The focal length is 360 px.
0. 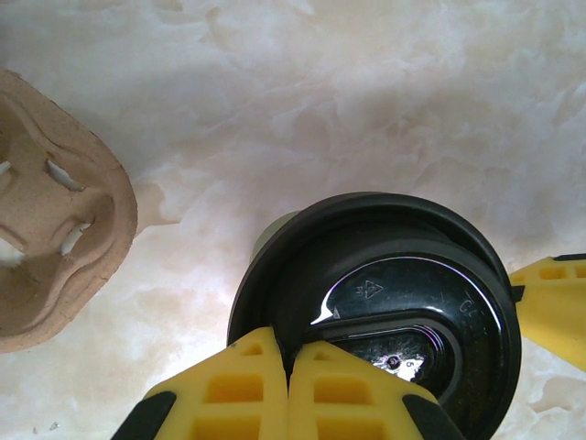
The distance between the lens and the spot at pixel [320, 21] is 19.7 cm.
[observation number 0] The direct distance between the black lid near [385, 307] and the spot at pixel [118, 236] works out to 11.4 cm.
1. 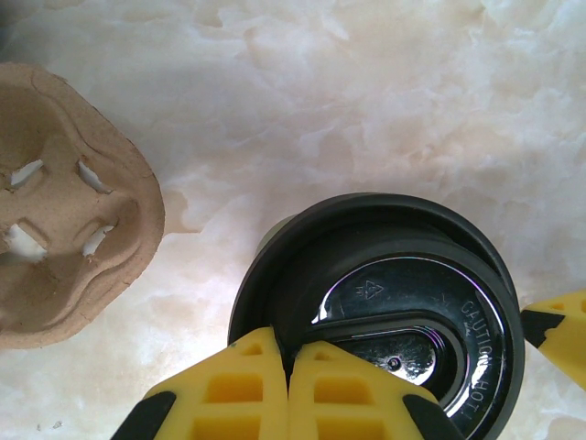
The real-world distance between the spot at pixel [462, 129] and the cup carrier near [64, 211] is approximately 23.0 cm.
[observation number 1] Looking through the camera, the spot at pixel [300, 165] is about 20.5 cm away.
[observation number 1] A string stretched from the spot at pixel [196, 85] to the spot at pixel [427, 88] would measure 13.3 cm.
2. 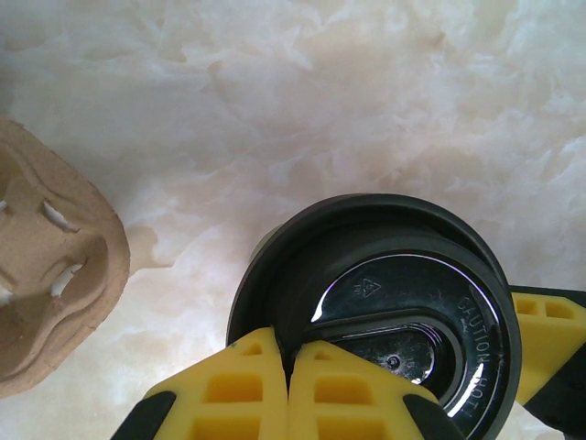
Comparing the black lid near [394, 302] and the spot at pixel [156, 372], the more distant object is the spot at pixel [156, 372].
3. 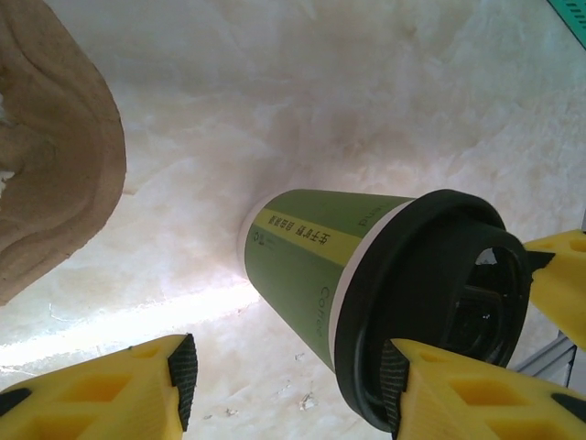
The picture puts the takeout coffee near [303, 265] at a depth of 13.6 cm.
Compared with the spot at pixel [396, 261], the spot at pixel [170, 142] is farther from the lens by 6.3 cm.
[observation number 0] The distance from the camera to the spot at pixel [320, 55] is 19.9 cm.
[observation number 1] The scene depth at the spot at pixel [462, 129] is 21.7 cm.
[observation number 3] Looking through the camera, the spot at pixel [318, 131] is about 21.6 cm away.
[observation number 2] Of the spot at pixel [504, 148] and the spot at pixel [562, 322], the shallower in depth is the spot at pixel [562, 322].
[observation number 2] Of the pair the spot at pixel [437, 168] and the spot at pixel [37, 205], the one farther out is the spot at pixel [437, 168].
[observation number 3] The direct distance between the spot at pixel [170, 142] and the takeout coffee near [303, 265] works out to 9.0 cm.
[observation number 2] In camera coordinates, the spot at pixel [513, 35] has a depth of 22.5 cm.
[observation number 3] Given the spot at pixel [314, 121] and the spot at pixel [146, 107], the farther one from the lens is the spot at pixel [314, 121].
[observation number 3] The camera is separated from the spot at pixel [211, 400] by 21.6 cm.
